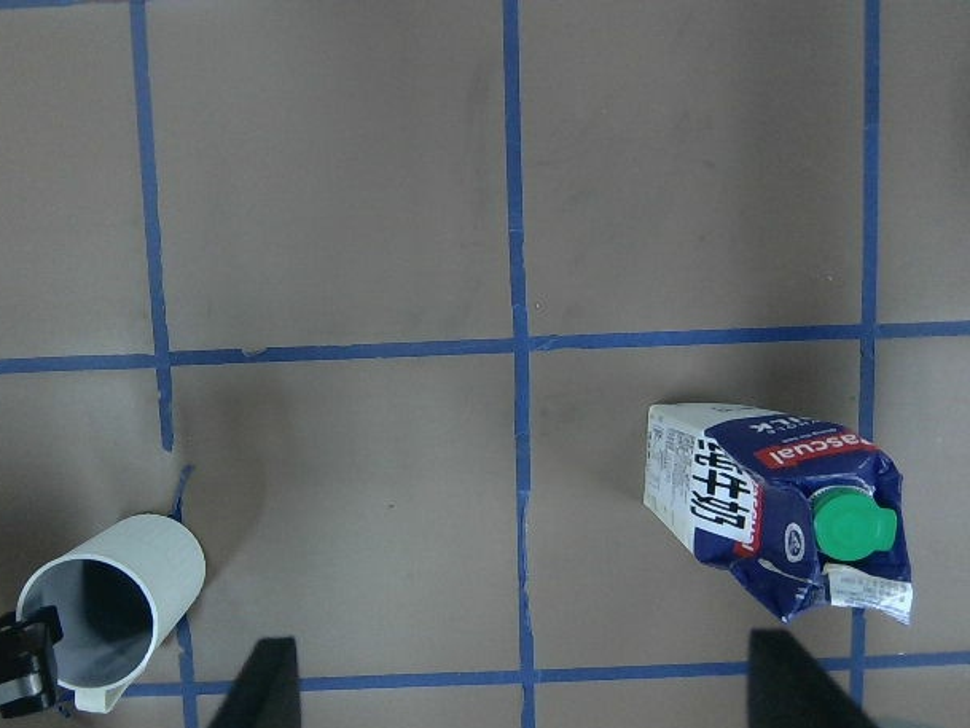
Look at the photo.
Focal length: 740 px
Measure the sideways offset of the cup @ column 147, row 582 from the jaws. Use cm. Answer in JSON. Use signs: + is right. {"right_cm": -20}
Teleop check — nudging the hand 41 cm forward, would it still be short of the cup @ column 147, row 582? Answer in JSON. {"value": false}
